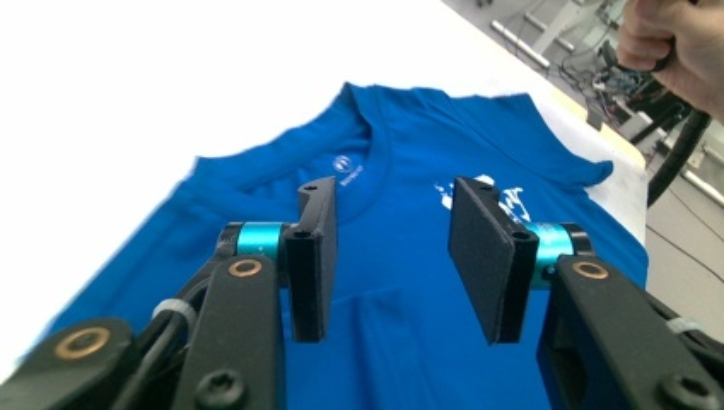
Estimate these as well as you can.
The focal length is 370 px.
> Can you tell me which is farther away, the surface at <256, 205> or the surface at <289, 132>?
The surface at <289, 132>
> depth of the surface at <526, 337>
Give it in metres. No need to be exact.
0.20m
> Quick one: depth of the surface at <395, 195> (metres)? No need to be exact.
0.22m
